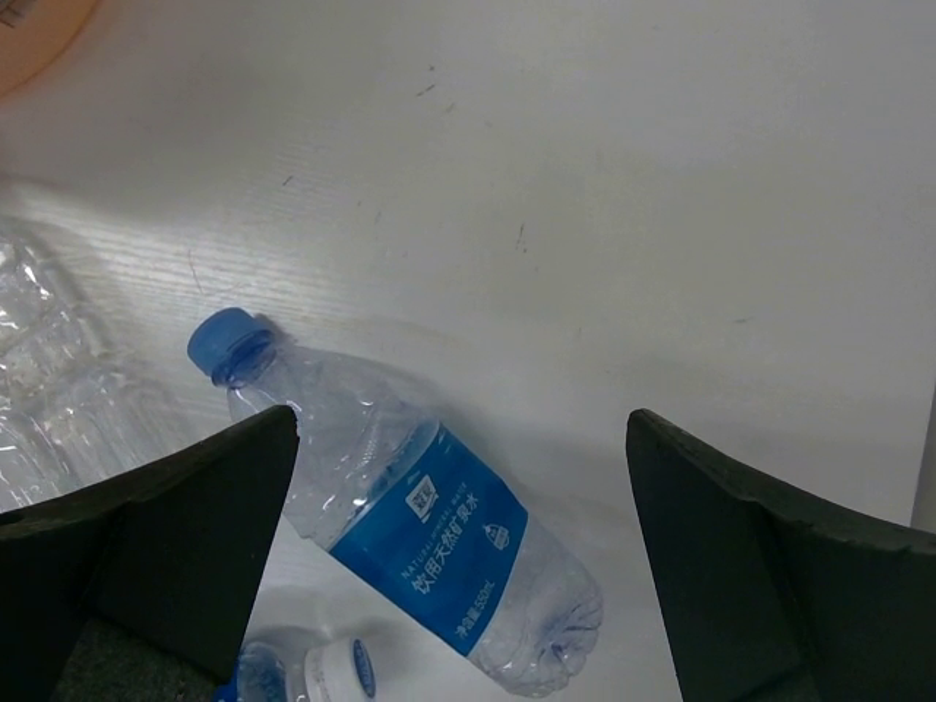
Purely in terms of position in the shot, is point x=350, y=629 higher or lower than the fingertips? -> lower
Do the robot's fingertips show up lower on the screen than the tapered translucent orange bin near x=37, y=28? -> yes
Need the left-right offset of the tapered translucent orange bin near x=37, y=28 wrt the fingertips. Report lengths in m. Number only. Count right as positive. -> -0.18
